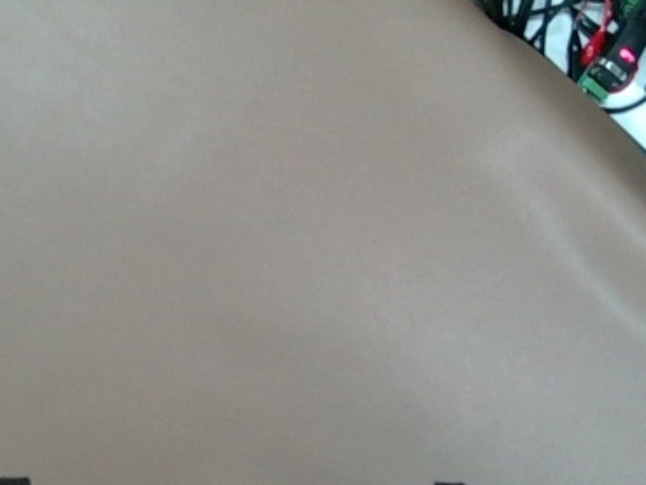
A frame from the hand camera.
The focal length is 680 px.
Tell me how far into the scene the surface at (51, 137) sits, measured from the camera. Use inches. 21.2 inches
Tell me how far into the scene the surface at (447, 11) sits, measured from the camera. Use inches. 23.3 inches
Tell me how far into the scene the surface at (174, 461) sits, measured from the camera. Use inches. 22.4 inches
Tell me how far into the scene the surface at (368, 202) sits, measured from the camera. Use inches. 23.2 inches
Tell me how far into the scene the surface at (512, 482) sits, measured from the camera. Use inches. 24.8 inches
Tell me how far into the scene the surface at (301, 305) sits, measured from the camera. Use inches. 23.0 inches
